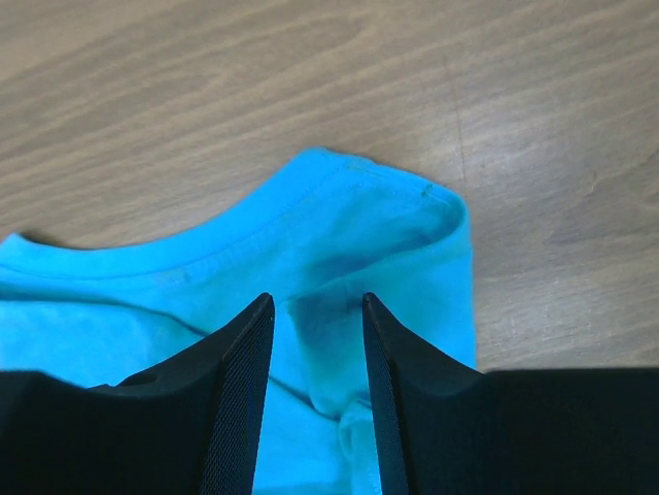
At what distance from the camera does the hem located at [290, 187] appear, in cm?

17.2 cm.

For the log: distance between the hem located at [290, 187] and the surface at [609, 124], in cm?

12.8 cm.

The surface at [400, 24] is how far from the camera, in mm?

159 mm.

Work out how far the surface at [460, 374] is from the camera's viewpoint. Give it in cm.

7.6 cm.

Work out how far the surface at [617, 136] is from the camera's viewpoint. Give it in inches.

6.1 in.

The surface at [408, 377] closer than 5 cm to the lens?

No.

